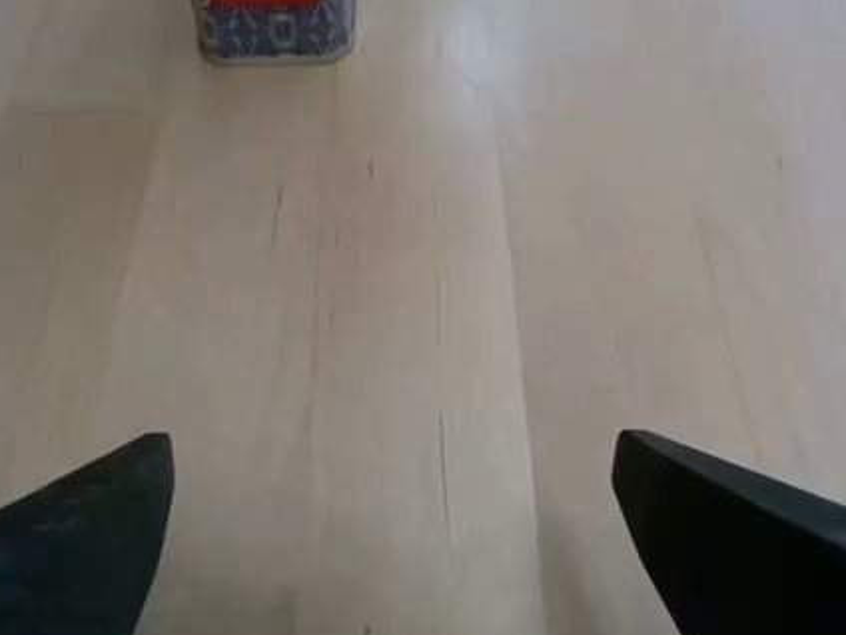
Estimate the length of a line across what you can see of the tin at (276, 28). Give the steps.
Actual size: about 4.6 cm
Opposite edges: (196, 28), (356, 28)
Size in pixels = 356 - 196 = 160 px
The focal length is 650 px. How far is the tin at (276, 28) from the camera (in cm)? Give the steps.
Distance from the camera = focal length * actual size / size in pixels = 650 * 4.6 / 160 = 18.7 cm
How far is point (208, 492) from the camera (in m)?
0.137
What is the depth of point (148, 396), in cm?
14.7
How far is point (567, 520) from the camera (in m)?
0.130
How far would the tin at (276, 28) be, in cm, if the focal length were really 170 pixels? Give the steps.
Distance from the camera = focal length * actual size / size in pixels = 170 * 4.6 / 160 = 4.9 cm
